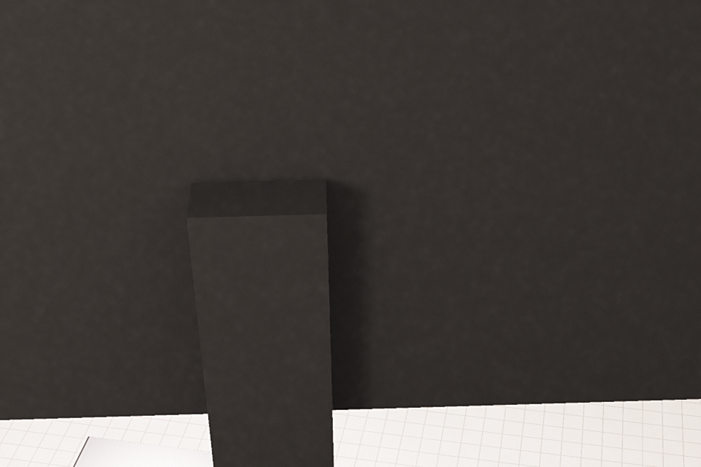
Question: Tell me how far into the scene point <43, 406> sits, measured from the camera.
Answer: 58.8 centimetres

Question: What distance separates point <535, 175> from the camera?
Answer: 52.2 centimetres

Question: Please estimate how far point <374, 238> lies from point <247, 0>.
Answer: 12.1 centimetres

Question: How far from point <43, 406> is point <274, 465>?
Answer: 11.1 centimetres

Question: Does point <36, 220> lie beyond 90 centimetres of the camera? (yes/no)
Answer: no

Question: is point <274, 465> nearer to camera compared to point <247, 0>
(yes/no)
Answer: no

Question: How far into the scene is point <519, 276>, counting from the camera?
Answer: 55.3 centimetres

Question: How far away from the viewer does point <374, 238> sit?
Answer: 53.8 centimetres

